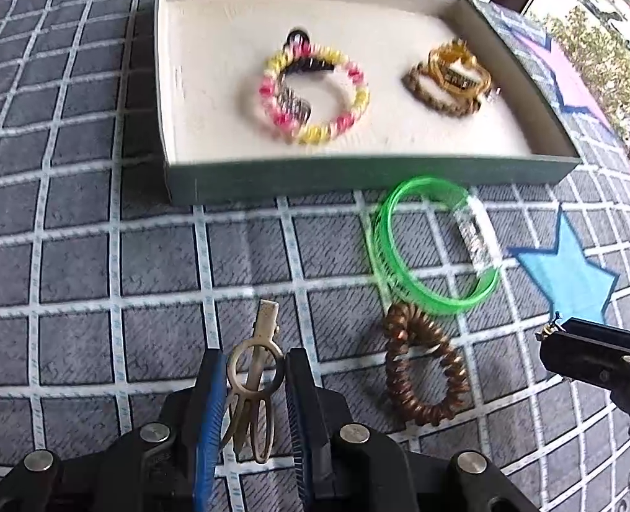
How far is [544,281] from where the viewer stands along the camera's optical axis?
0.736 ft

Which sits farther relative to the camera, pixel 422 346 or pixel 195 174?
pixel 422 346

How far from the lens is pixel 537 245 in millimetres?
235

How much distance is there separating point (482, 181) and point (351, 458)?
21.0 centimetres

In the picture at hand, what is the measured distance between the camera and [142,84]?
0.21 metres

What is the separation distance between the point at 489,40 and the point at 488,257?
0.23 m

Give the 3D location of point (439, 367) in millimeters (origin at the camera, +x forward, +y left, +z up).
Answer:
(184, -65, -56)

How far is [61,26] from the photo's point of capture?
8.60 inches

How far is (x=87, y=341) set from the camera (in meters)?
0.15

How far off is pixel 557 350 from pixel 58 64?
0.35 meters

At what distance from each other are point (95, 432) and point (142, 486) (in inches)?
4.02

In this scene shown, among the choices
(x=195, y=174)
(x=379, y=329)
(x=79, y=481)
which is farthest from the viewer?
(x=379, y=329)

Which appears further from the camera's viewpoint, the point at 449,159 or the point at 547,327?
the point at 449,159

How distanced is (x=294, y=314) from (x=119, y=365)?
0.272 feet

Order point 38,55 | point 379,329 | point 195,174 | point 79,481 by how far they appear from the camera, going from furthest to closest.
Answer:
point 38,55 > point 379,329 > point 195,174 > point 79,481

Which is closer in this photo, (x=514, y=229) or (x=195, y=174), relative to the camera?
(x=195, y=174)

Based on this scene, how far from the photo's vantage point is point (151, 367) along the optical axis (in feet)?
0.49

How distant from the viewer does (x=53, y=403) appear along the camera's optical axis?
131 millimetres

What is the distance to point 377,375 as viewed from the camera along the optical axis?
17.4 centimetres

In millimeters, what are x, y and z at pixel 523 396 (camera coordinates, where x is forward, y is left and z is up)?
(189, -124, -79)

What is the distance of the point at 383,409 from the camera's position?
16.8 centimetres

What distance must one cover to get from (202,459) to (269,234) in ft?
0.42

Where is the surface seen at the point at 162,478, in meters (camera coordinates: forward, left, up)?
(0.064, 0.029, -0.046)
